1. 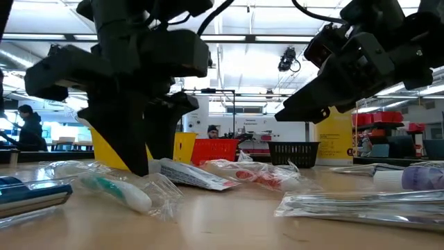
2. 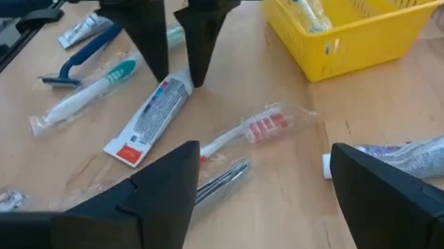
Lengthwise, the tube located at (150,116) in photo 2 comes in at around 3 in.
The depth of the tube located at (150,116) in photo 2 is 10 in.
